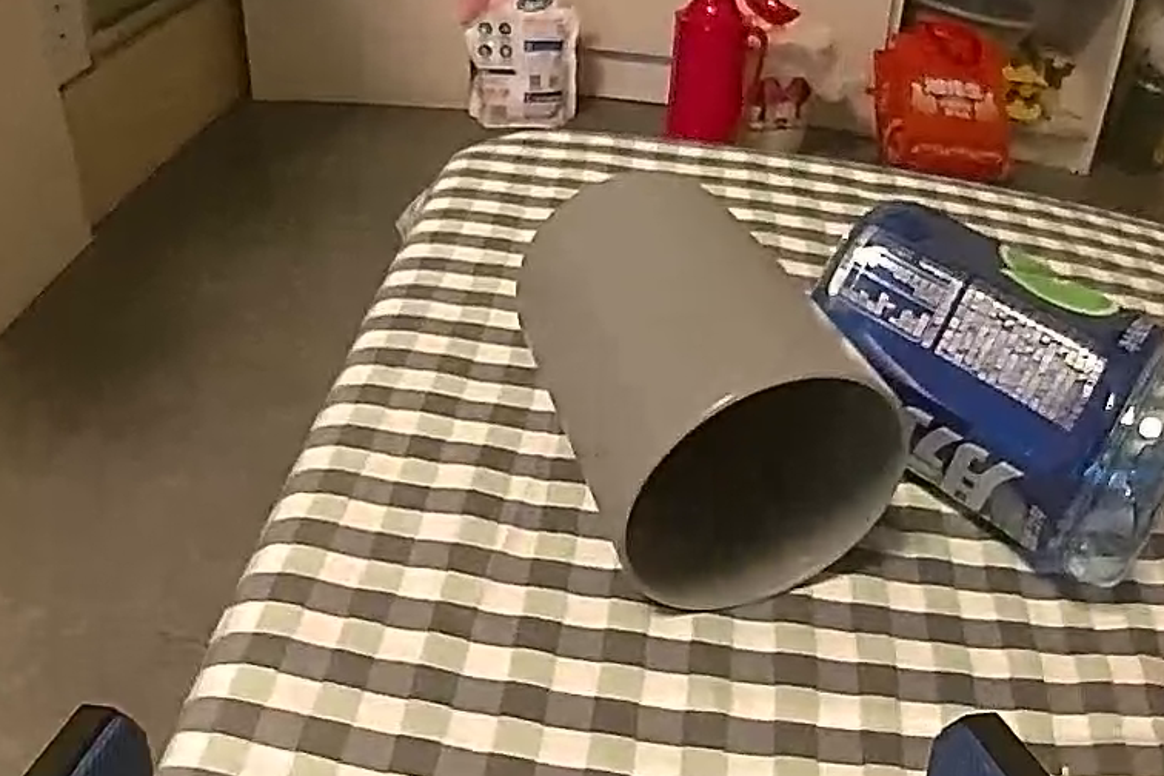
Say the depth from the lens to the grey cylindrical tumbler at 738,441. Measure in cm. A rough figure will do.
25 cm
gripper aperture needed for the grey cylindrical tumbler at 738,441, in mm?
62 mm
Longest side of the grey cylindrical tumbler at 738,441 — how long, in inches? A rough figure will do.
4 in
